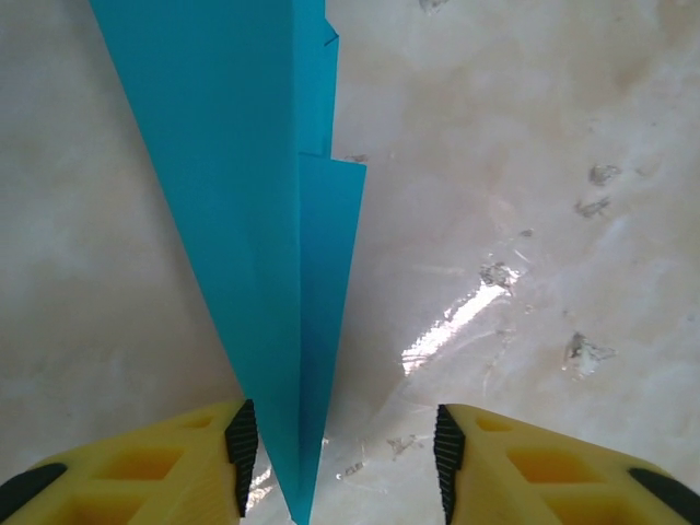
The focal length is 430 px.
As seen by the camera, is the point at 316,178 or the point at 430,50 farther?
the point at 430,50

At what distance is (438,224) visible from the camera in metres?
0.12

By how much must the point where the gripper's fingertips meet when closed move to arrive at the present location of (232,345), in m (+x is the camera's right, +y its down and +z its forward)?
(-0.028, -0.015, 0.011)

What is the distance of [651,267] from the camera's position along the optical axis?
13.7 centimetres

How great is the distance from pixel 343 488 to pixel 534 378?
0.216ft

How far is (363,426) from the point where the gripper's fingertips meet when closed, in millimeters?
31

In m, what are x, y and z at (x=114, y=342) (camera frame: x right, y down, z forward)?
(-0.057, 0.019, 0.107)

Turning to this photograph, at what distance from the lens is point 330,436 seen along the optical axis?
120 millimetres

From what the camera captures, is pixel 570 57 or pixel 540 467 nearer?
pixel 540 467

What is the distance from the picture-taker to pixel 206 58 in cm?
9.3

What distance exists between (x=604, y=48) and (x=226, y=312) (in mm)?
133

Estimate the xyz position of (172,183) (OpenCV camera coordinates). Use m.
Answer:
(-0.040, -0.019, 0.100)

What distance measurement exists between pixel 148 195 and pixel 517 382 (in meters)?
0.12

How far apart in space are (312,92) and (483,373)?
9.2 centimetres

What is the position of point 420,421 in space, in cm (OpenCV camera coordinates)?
(2.3, 4.5, 12.5)

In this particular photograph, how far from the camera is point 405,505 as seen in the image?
126 mm

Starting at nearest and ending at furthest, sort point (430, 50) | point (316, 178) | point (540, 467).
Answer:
1. point (540, 467)
2. point (316, 178)
3. point (430, 50)

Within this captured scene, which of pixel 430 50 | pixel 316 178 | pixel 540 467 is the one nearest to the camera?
pixel 540 467

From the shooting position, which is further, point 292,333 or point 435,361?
point 435,361

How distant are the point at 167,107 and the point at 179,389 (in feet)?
0.23

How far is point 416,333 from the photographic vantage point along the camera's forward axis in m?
0.12

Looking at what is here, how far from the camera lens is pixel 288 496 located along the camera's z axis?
0.369 feet

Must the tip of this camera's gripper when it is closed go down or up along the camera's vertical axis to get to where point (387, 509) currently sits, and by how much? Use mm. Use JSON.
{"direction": "down", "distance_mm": 37}

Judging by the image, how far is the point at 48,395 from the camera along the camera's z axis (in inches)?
4.15

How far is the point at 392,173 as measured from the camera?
11.8cm

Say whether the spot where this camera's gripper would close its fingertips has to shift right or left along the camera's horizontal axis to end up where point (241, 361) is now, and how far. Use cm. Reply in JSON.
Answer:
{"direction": "left", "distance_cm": 2.6}

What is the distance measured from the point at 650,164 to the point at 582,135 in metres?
0.03
